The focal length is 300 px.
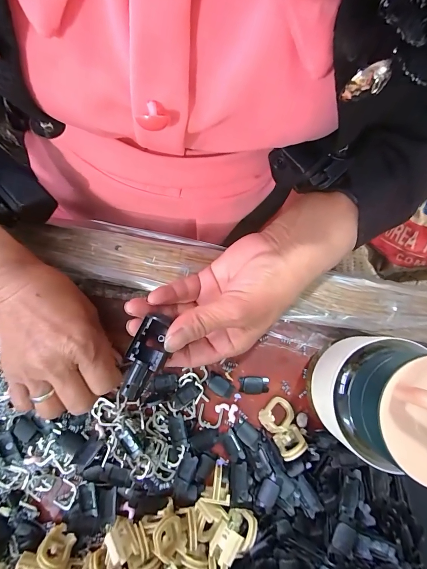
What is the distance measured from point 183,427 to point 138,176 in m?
0.20

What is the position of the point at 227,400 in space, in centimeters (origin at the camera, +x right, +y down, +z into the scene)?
(1.2, 9.6, 24.6)

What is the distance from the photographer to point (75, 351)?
7.83 inches

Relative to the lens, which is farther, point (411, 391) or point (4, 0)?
point (411, 391)

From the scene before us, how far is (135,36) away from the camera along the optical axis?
0.363ft

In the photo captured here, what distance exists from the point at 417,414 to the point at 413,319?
0.392 feet

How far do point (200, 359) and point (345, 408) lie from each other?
0.10 meters

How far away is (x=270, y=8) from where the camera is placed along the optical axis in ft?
0.34

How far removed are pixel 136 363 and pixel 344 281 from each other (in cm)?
17.4

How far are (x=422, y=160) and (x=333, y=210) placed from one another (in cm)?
6.6

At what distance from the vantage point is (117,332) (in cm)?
26.1

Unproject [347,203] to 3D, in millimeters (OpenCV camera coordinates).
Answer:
(89, -54, 198)

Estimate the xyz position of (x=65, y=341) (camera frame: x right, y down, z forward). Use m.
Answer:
(-0.098, 0.038, 0.198)

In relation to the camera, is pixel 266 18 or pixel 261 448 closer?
pixel 266 18

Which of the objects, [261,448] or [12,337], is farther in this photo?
[261,448]

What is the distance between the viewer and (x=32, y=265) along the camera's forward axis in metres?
0.21

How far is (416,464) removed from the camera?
13.4 centimetres

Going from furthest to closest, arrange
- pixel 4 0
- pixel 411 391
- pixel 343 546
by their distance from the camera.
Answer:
pixel 343 546 → pixel 411 391 → pixel 4 0

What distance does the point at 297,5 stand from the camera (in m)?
0.10

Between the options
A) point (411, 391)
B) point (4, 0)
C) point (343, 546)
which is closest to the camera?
point (4, 0)

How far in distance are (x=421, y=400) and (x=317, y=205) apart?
0.426 feet

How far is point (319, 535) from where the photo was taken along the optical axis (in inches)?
8.09

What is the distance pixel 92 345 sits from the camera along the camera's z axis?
0.672ft
